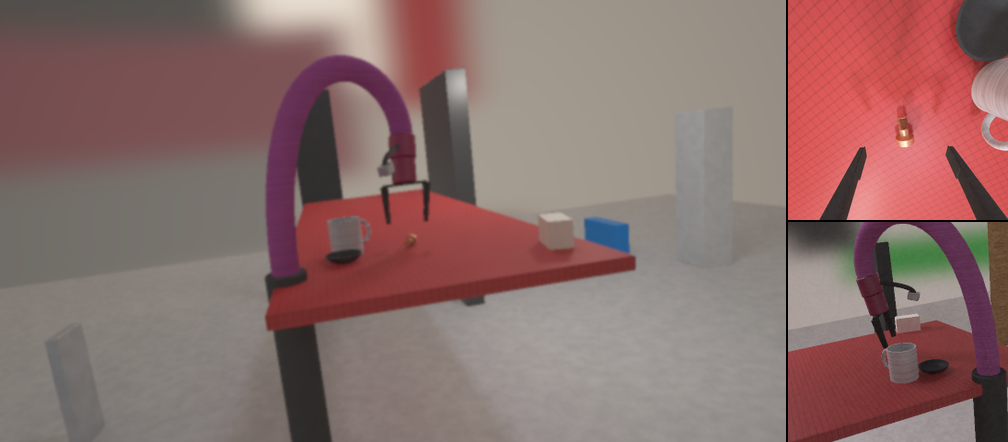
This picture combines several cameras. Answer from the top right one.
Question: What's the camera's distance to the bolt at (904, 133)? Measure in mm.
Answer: ~188 mm

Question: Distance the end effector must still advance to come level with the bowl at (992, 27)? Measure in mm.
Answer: ~84 mm

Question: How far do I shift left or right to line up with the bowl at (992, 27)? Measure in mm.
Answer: 119 mm right

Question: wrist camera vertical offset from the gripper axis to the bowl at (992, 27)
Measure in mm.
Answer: 139 mm up

